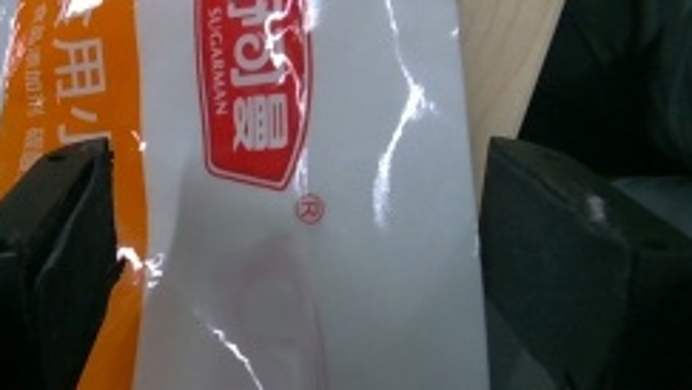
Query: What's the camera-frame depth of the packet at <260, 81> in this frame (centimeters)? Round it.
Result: 11 cm
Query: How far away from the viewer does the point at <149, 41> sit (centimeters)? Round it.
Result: 12 cm
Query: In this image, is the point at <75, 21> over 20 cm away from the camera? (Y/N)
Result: N
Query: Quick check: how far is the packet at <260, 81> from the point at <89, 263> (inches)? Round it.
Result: 2 in
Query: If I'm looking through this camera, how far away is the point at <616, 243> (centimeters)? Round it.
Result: 7 cm
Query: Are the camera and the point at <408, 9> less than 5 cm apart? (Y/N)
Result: N
